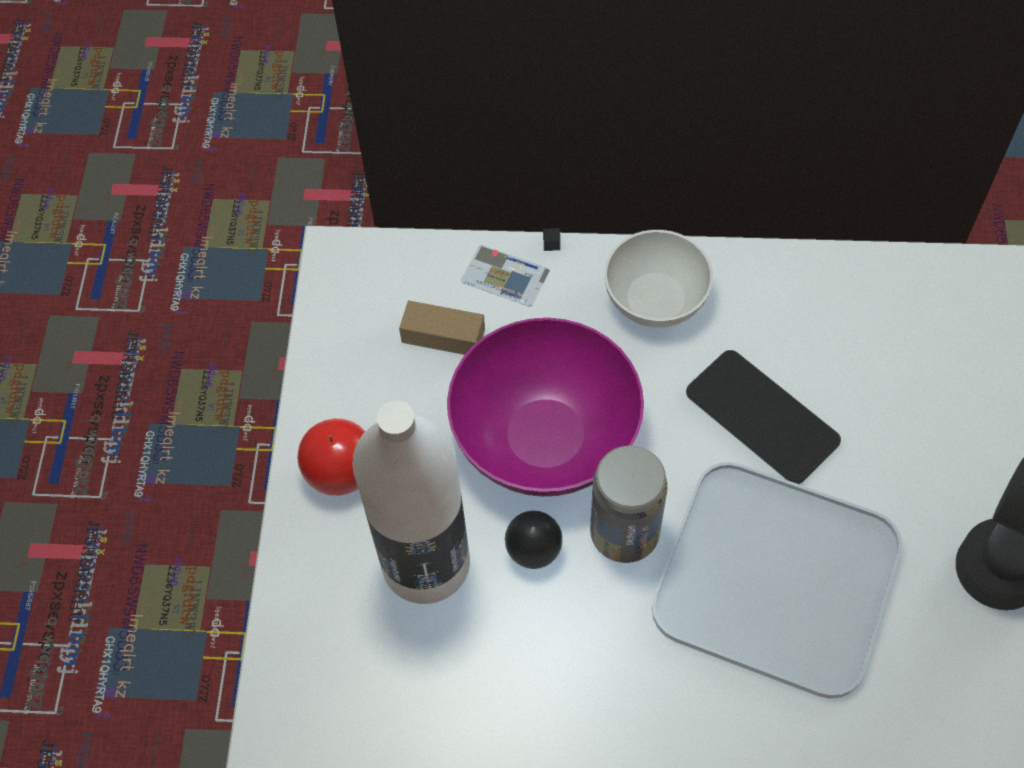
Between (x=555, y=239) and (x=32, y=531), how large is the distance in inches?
42.57

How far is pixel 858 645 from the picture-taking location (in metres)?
1.359

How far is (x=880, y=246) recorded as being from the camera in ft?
5.188

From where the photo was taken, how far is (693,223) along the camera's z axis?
85.42 inches

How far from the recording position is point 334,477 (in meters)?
1.399

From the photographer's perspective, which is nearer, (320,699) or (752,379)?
(320,699)

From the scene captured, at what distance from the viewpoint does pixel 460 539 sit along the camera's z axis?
4.327 feet

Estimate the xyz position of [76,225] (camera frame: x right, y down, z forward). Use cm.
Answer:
(-75.7, -27.6, 248.2)

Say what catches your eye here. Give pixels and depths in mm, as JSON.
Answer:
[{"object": "bottle", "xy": [413, 504], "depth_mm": 1189}, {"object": "bowl", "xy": [544, 405], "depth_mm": 1491}]

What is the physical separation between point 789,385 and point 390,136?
0.783m

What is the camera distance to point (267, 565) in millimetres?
1417

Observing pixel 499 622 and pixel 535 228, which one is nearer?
pixel 499 622

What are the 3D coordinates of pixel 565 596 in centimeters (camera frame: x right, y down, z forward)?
(5.2, 20.8, 139.4)

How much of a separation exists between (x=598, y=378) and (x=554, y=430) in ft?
0.232

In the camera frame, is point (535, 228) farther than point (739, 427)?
Yes

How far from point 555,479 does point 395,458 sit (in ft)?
1.037

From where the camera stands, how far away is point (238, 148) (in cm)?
255.4

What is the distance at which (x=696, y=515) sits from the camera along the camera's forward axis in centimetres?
142.8
